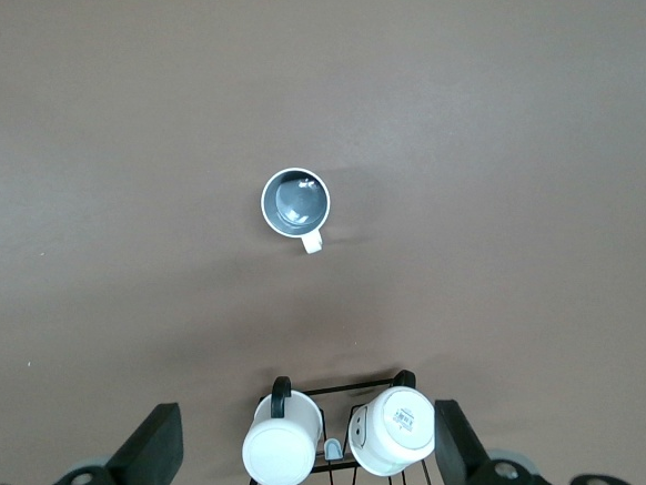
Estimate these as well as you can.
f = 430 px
- estimated depth of the spot at pixel (618, 476) (cm): 64
- the spot at pixel (7, 476) z distance from camera (cm): 69
- the spot at pixel (417, 330) depth value (cm): 62
- camera-to-spot at pixel (415, 382) distance (cm): 64
